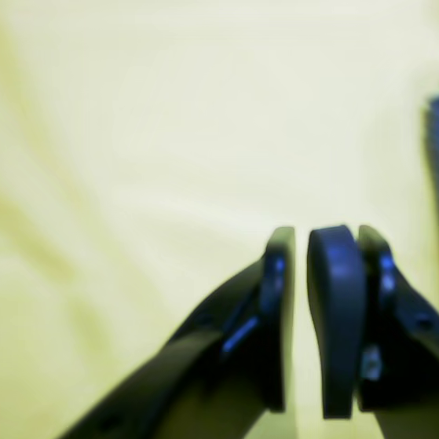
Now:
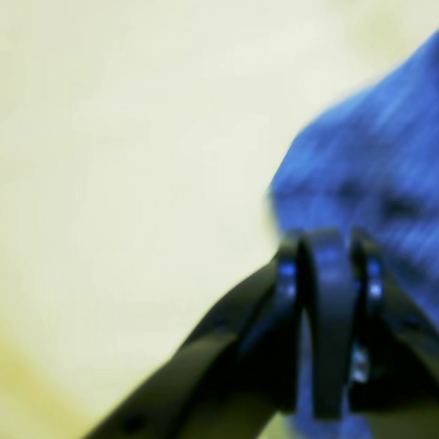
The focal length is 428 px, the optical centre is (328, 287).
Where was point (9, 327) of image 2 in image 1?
[40, 199]
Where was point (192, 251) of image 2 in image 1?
[231, 166]
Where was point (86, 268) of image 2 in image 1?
[128, 161]
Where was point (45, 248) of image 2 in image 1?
[94, 135]
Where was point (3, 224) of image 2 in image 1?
[60, 107]
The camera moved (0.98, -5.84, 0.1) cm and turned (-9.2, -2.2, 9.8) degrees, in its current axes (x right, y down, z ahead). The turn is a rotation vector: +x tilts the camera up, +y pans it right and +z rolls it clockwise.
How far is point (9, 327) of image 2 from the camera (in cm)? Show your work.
In image 1: (40, 199)
Lens distortion: small
Without the rotation = (40, 199) rotated by (9.2, 2.2, -9.8) degrees = (37, 179)
Parallax in y = 179 − 327 = -148 px
Pixels from centre = 179 − 287 = -108 px
Depth = (focal length × move down − pixels from centre × move ahead) / parallax = (428 × (-5.84) − (-108) × 0.1) / (-148) = (-2499.52 − (-10.8)) / (-148) = -2488.72 / (-148) = 16.8 cm
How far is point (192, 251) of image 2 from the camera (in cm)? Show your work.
In image 1: (231, 166)
Lens distortion: small
Without the rotation = (231, 166) rotated by (9.2, 2.2, -9.8) degrees = (217, 108)
Parallax in y = 108 − 251 = -143 px
Pixels from centre = 108 − 287 = -179 px
Depth = (focal length × move down − pixels from centre × move ahead) / parallax = (428 × (-5.84) − (-179) × 0.1) / (-143) = (-2499.52 − (-17.9)) / (-143) = -2481.62 / (-143) = 17.4 cm
